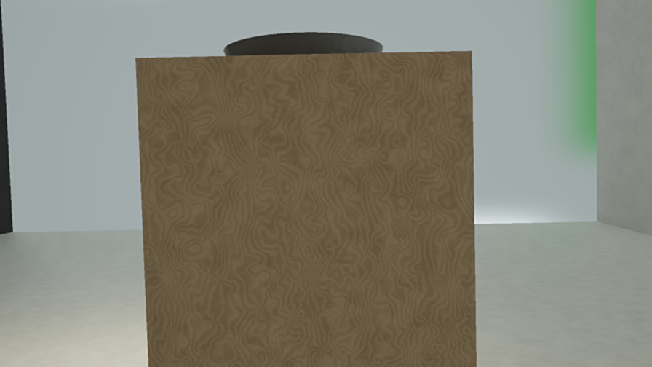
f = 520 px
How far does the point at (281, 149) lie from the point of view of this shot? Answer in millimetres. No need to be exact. 366 mm
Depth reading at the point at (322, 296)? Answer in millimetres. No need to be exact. 371 mm
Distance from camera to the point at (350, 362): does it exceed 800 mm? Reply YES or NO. NO
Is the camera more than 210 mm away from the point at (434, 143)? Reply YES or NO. YES
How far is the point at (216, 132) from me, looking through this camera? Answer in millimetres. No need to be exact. 364 mm
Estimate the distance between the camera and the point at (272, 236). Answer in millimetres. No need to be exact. 368 mm
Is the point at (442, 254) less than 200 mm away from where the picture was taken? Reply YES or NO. NO
